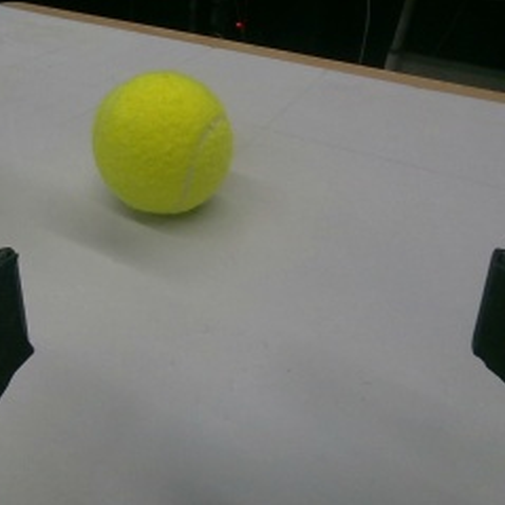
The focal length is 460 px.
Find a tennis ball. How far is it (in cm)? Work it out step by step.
Pixel: (163, 136)
Edge pixels: (162, 72), (162, 212)
Size in the image = 212 - 72 = 140 px
Physical size ≈ 6.1 cm
Depth = focal length * physical size / size in the image = 460 * 6.1 / 140 = 20.0 cm
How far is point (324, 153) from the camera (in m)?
0.293
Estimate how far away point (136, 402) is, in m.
0.152
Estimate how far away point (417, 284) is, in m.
0.203
